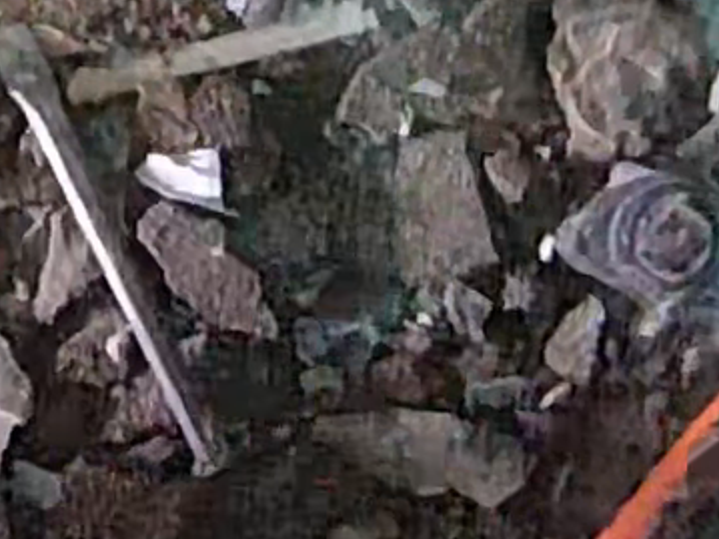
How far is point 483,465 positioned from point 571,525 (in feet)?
0.196

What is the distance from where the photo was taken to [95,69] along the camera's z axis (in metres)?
0.637

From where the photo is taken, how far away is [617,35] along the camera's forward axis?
668 mm

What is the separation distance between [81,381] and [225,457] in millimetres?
83

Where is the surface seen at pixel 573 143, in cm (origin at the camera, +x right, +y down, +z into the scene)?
(11.0, -6.5, 67.3)

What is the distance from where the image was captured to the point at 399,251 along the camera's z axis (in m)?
0.668

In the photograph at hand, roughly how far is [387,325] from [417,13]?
6.33 inches

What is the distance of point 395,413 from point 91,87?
0.755 feet

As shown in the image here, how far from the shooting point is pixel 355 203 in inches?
26.10

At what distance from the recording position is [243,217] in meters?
0.653

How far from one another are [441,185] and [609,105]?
0.096 metres

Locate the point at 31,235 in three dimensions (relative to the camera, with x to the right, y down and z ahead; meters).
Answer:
(-0.167, -0.017, 0.648)

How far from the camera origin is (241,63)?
2.120 ft

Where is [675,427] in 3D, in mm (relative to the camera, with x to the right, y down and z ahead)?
(170, 85, 707)

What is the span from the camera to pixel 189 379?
653mm

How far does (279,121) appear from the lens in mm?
650

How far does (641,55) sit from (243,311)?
242 millimetres

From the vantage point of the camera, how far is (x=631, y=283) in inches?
26.25
